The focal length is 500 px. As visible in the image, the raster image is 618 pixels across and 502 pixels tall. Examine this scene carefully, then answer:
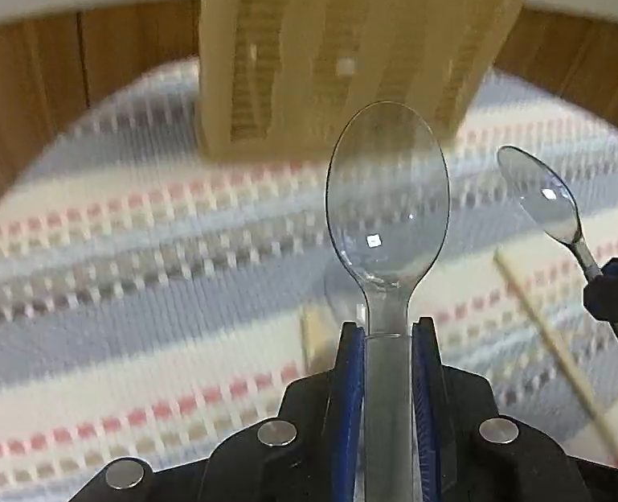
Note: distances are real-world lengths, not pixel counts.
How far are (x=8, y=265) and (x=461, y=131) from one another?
329mm

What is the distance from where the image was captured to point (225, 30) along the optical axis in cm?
23.0

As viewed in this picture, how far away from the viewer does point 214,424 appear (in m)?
0.219

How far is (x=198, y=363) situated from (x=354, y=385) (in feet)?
0.509

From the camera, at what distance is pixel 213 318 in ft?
0.819

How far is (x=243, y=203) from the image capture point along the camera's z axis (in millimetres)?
294

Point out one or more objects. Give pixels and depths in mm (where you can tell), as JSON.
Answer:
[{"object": "beige holder", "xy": [342, 37], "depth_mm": 244}, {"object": "clear spoon", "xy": [388, 198]}, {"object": "cloth", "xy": [109, 263], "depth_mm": 258}]

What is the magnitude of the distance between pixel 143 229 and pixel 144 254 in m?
0.017

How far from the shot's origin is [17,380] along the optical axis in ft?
0.696

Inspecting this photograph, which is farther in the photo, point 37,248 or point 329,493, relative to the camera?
point 37,248

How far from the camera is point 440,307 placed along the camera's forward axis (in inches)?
10.63

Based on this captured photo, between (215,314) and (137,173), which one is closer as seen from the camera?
(215,314)

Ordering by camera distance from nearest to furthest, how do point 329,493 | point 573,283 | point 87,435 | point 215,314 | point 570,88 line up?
point 329,493 → point 87,435 → point 215,314 → point 573,283 → point 570,88

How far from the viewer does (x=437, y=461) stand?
7.4 centimetres

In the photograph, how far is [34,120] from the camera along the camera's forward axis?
36.5 centimetres

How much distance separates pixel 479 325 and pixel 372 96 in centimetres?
15.0

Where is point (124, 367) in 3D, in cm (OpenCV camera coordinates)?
(-9.2, 5.7, 22.7)

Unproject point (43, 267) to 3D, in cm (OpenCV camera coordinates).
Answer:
(-15.0, 1.1, 24.9)
